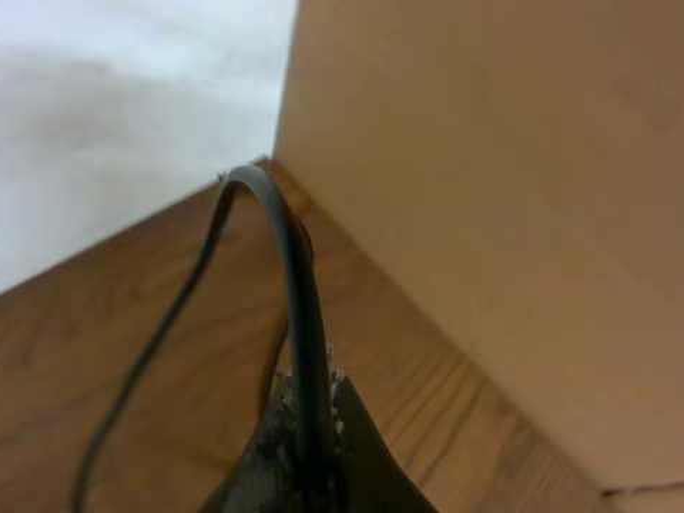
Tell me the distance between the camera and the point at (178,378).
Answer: Around 33.5 cm
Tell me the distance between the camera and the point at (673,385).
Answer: Around 29.0 cm
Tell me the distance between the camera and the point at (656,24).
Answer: Around 20.4 cm
